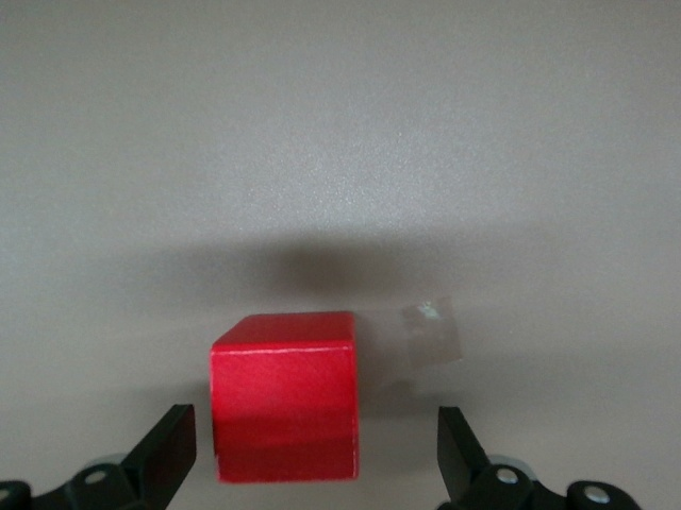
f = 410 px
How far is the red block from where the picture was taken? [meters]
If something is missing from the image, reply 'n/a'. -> 0.130 meters.
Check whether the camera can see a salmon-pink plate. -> No.
